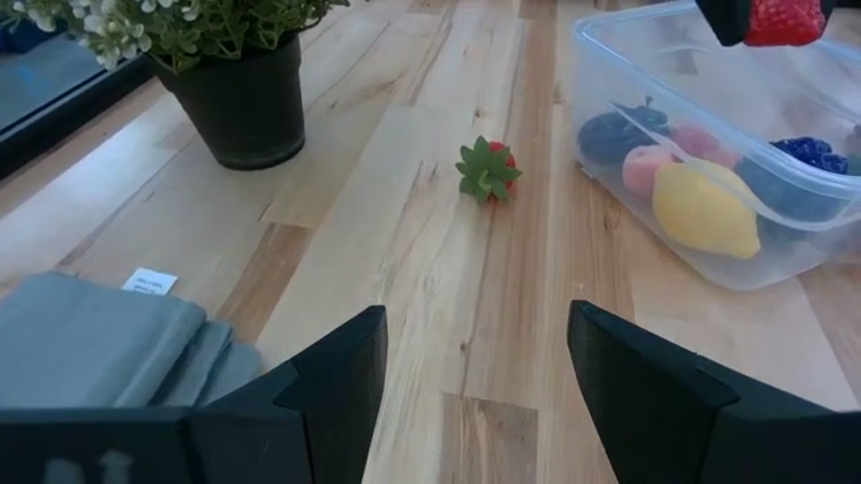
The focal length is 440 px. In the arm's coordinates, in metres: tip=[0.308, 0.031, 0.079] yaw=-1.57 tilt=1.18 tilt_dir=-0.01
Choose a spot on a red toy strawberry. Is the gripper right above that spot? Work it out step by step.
Red toy strawberry: at (489, 170)
Spot straight below the gripper: (458, 461)
Gap right in the image ≈ 0.022 m
Gap up in the image ≈ 0.153 m
Image right, in the arm's axes = (cos(yaw), sin(yaw)) = (cos(-1.57), sin(-1.57)) = (0.001, -1.000)
Image up, in the arm's axes = (-sin(yaw), cos(yaw)) = (1.000, 0.001)
Move = gap right · image right + gap up · image up = 0.022 · (0.001, -1.000) + 0.153 · (1.000, 0.001) = (0.153, -0.022) m
Target = tip + move = (0.308, 0.031) + (0.153, -0.022) = (0.461, 0.009) m
Distance to move = √(0.153² + (-0.022)²) = 0.155 m
Lined up (within 0.02 m)? 0.155 ≥ 0.02, so no
